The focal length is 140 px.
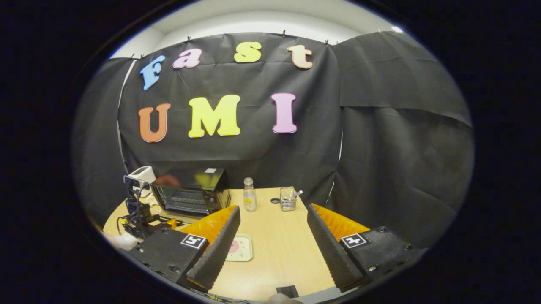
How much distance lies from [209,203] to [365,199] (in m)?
0.846

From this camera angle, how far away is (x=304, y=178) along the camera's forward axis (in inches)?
35.69

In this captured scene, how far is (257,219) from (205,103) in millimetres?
808

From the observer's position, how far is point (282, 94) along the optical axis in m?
0.774

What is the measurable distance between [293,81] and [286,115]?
0.291 metres

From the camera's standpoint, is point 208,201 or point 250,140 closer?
point 208,201

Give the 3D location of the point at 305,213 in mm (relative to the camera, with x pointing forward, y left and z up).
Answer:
(555, -160, -301)

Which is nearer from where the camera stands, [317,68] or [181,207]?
[181,207]

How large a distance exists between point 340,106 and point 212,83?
91.5 cm

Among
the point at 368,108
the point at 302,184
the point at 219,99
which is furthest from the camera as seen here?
the point at 302,184

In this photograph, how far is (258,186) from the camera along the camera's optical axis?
2.883ft

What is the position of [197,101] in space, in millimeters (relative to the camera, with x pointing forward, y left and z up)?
(725, 478, 401)

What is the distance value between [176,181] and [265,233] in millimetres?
452

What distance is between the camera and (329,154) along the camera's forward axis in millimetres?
900

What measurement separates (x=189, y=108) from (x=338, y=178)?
1196mm

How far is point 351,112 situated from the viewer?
75.4 cm

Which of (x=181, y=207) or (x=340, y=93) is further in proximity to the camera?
(x=340, y=93)

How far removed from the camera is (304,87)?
2.541 feet

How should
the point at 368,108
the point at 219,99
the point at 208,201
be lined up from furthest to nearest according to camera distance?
the point at 219,99 > the point at 368,108 > the point at 208,201

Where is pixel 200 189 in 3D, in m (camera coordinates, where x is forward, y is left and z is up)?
(0.448, 0.262, -0.145)

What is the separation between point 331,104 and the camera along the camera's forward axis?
0.825 m

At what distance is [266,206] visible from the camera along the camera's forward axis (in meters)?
0.618

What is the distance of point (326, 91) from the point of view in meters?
0.805
